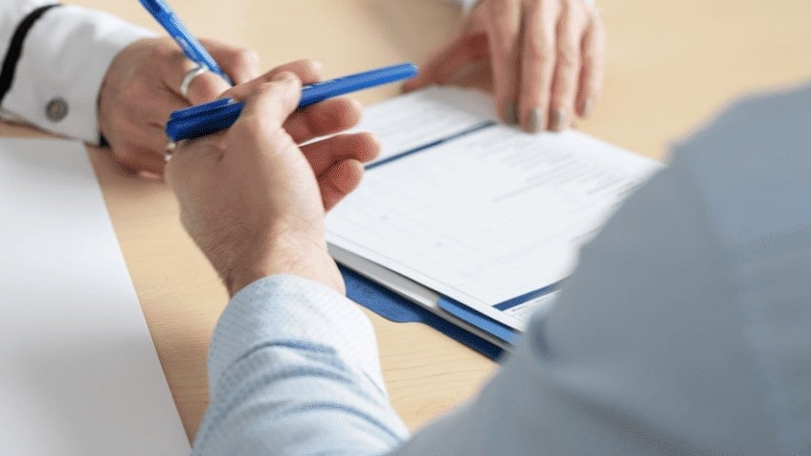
(1) Are the camera and the shirt cuff located at x=295, y=325 separated by more than 50 cm?
Solution: yep
(2) Tell me if the white document located at x=479, y=202 is beyond 70 cm from the camera.
Solution: yep
(3) If you measured straight from the white document located at x=479, y=202 to the shirt cuff located at x=295, y=325 with a ruler, what would you get? (in centimeters)
Solution: Going straight from the white document located at x=479, y=202 to the shirt cuff located at x=295, y=325 covers 26.5 cm.
(4) Taking 200 cm as the threshold, is pixel x=3, y=105 beyond it from the camera?
Solution: nope
(5) Report the depth value at pixel x=394, y=300. (in centimeters)
Solution: From where the picture was taken, pixel x=394, y=300 is about 95.7 cm away.
